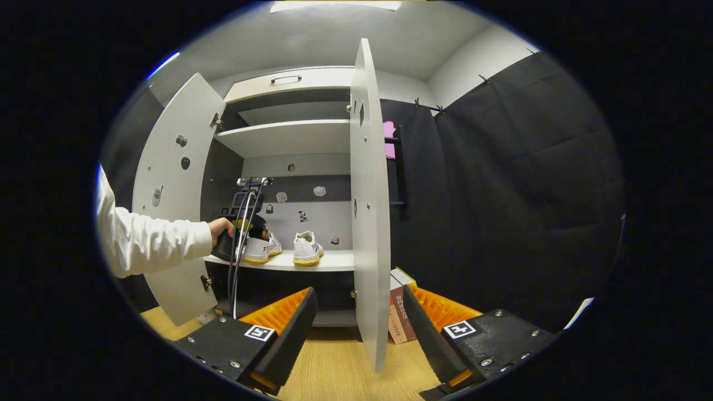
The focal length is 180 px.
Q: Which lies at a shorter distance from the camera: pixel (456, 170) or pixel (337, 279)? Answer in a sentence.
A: That would be pixel (337, 279).
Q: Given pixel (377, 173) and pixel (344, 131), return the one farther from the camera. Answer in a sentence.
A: My answer is pixel (344, 131).
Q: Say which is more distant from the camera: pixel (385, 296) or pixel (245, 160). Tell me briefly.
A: Farther: pixel (245, 160)
